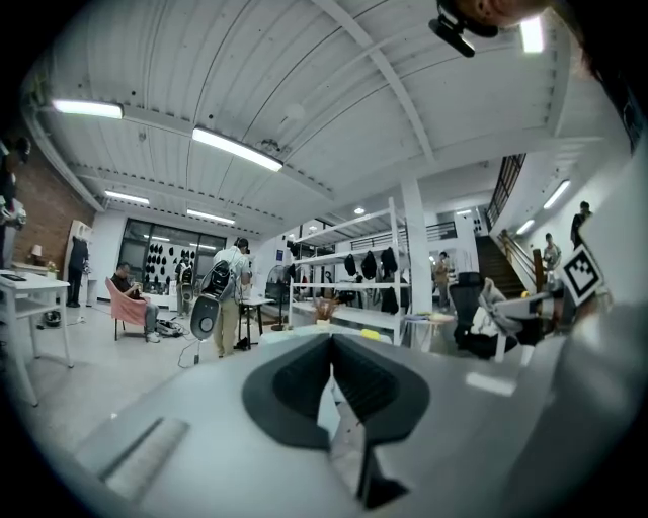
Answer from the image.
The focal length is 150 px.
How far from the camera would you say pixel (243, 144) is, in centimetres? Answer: The depth is 150.5 cm.
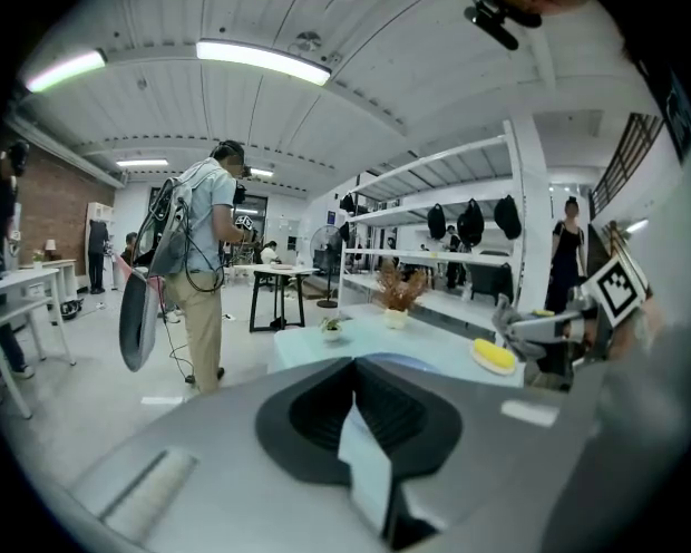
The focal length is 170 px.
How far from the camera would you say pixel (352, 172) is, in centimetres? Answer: The depth is 345.8 cm.
